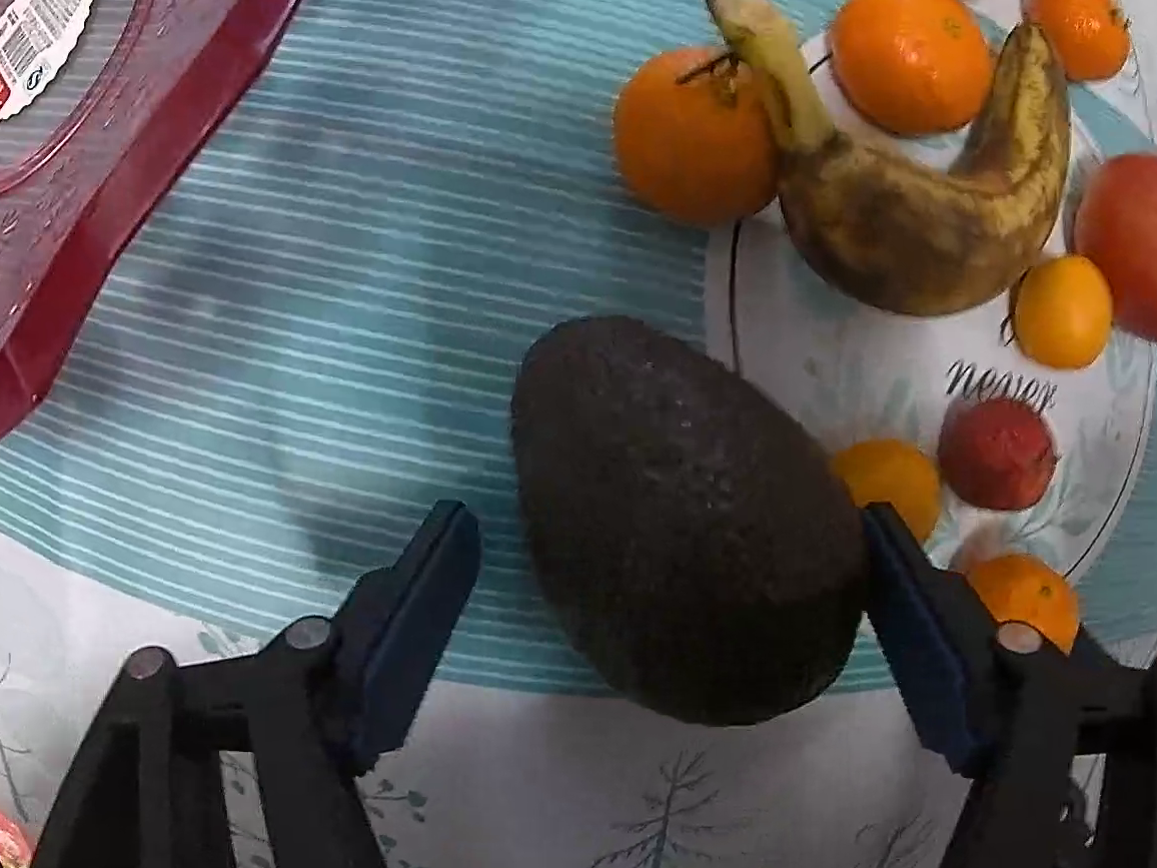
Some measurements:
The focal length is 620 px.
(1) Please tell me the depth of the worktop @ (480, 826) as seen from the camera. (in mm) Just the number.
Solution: 116
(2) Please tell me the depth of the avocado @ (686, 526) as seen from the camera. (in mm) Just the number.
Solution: 87
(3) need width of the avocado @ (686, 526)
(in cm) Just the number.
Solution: 5.3
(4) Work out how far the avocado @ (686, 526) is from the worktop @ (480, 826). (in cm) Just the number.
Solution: 10.9
